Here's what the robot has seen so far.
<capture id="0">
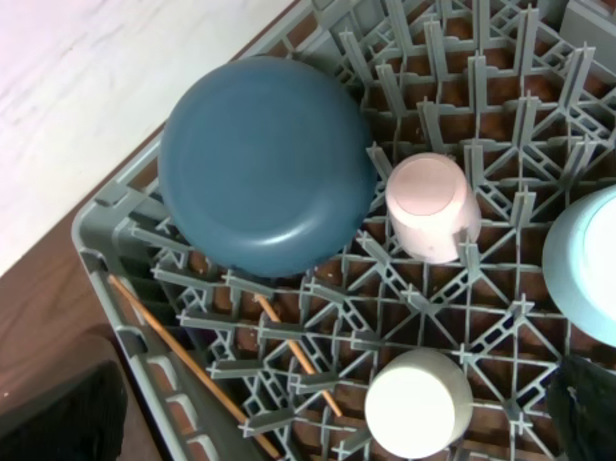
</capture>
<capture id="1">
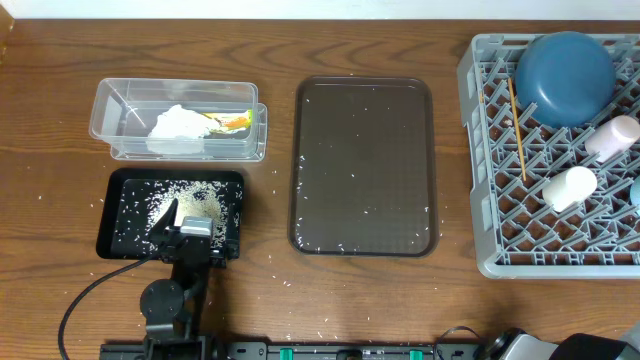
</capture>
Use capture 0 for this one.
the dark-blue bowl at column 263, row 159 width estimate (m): 0.18
